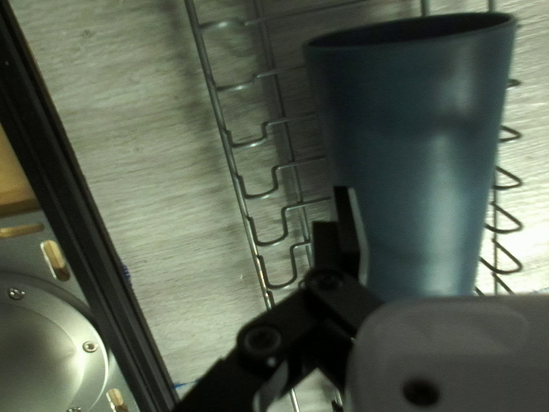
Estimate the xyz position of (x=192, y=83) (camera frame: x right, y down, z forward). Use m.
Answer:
(-0.046, -0.069, 0.237)

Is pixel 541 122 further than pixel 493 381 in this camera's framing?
Yes

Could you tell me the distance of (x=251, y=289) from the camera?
289 mm

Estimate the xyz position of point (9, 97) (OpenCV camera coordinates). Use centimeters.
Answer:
(-13.8, -5.7, 22.5)

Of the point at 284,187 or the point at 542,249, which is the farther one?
the point at 542,249

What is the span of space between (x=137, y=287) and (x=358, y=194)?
0.176 meters

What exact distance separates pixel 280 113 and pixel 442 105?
0.379ft

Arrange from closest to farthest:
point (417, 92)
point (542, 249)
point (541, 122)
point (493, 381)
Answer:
point (493, 381) → point (417, 92) → point (541, 122) → point (542, 249)

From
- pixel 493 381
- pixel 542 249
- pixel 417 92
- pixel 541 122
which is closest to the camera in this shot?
pixel 493 381

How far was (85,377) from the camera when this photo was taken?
0.278m

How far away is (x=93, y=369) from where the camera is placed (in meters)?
0.290

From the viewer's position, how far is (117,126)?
0.242m

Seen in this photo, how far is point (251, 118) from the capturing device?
0.246m

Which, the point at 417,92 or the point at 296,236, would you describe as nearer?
the point at 417,92

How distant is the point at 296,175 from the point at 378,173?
10.0cm

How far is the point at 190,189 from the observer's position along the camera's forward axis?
0.259 meters

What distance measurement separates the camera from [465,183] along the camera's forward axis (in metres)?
0.166

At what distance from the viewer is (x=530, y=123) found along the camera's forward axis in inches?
10.31

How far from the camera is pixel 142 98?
0.780ft

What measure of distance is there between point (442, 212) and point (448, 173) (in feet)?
0.058

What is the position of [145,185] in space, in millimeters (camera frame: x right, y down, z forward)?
(-78, -12, 256)

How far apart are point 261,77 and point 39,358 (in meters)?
0.206

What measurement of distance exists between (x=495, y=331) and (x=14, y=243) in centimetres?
27.6
